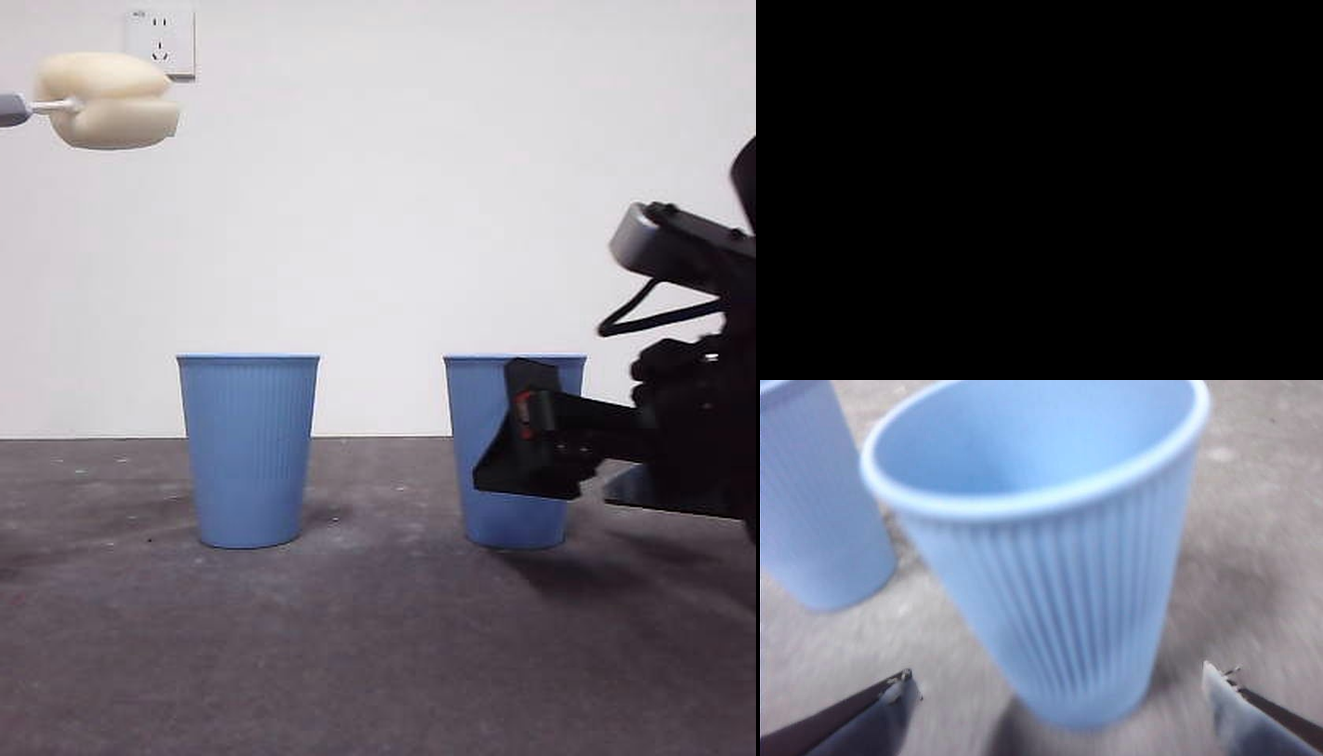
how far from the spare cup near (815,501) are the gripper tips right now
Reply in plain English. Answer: From the fingertips, the distance to the spare cup near (815,501) comes to 134 mm.
